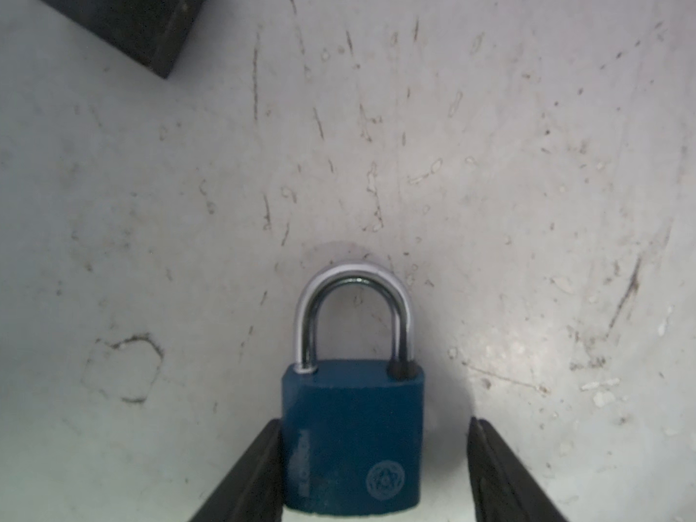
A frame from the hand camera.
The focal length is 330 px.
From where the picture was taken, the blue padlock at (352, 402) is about 7.9 cm away.
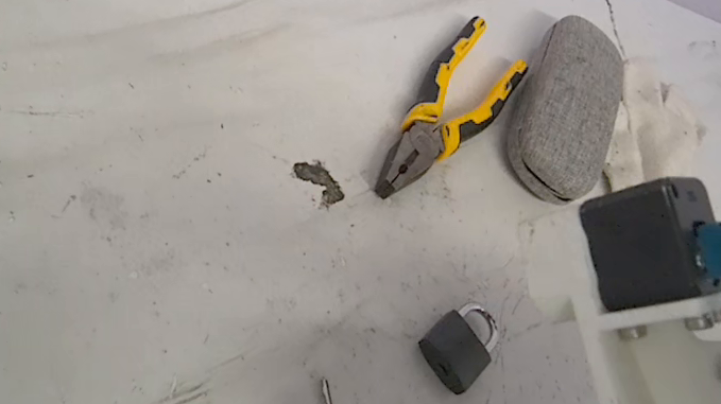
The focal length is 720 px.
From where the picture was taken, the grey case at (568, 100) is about 46.2 cm away.
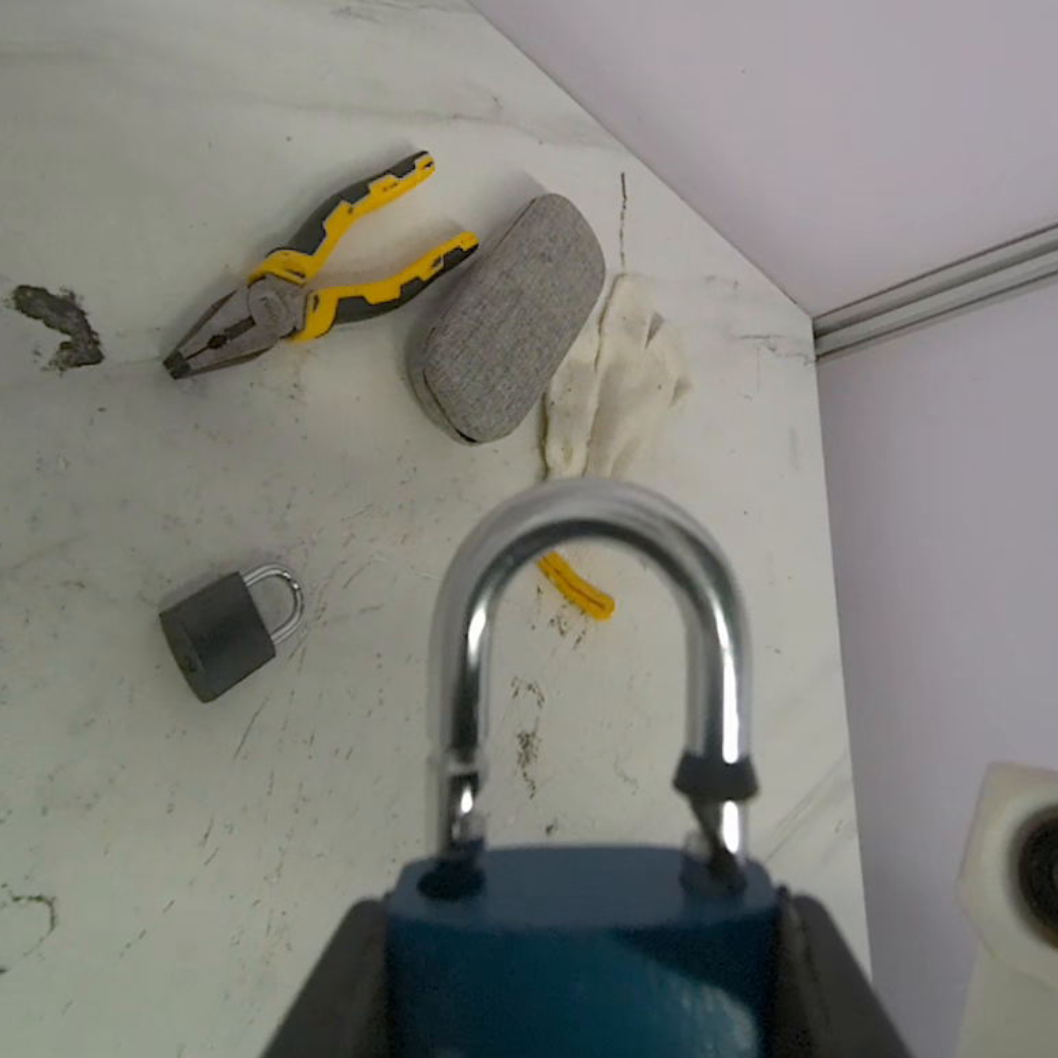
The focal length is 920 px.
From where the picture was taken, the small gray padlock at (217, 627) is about 31.0 cm away.
